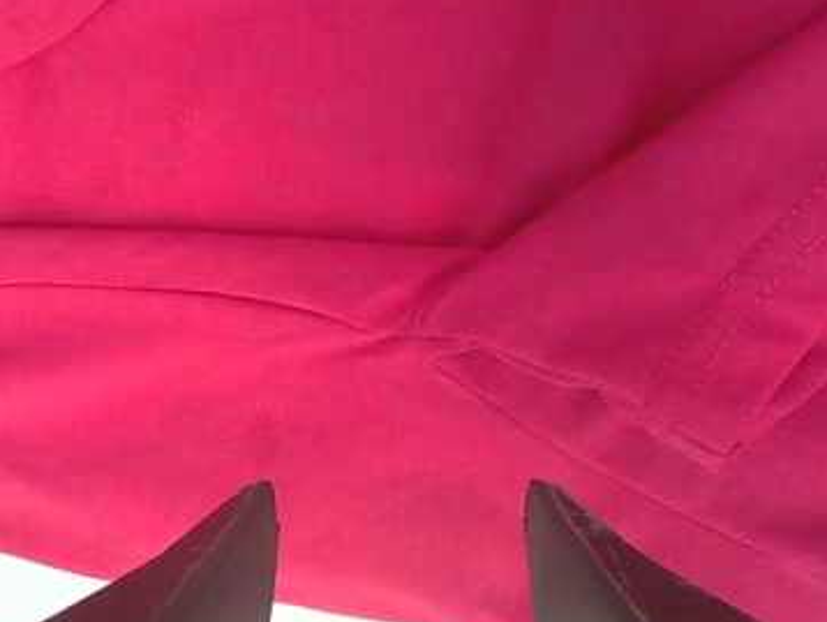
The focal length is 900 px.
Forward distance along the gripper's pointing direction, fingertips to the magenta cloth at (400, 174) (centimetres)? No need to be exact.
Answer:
about 9 centimetres
